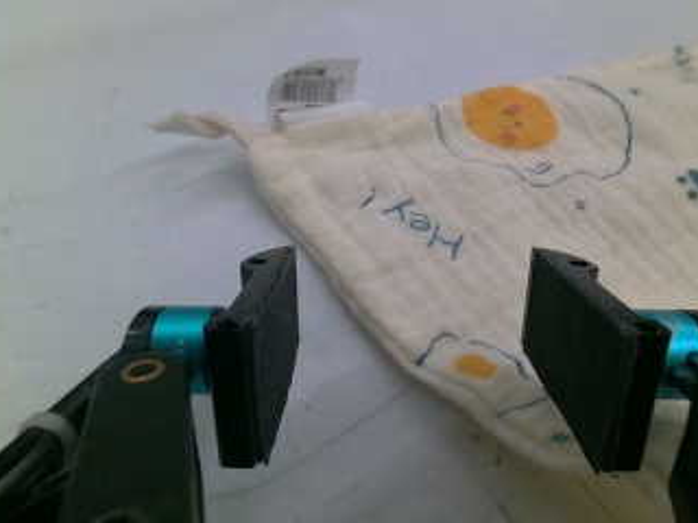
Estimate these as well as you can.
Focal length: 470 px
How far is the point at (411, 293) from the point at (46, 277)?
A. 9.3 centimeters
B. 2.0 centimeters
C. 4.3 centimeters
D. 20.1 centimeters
A
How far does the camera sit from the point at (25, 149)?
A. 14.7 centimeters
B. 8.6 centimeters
A
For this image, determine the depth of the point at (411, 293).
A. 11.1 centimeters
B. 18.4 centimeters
A
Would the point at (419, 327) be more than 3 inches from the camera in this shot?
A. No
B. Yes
B
